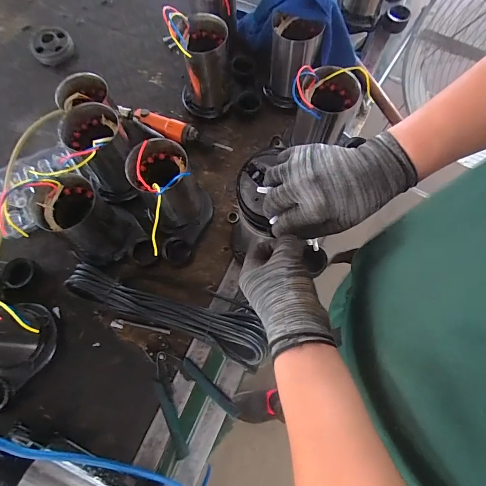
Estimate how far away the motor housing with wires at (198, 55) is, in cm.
65.0
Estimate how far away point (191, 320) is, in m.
0.543
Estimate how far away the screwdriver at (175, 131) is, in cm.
69.7
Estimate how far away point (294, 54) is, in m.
0.614
